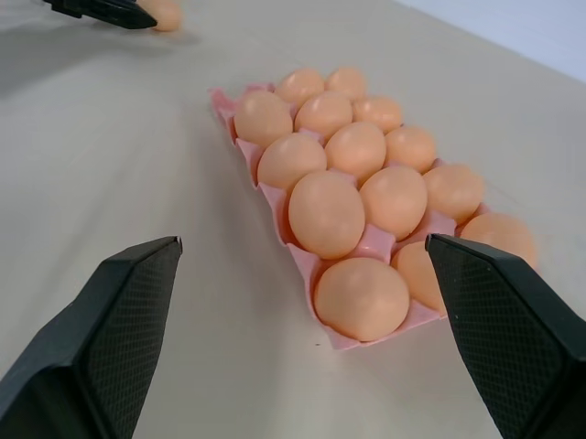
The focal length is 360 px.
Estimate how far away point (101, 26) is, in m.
0.413
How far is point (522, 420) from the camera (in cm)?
6.3
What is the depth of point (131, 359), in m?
0.069
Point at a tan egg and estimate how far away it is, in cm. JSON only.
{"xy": [361, 299], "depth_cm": 16.3}
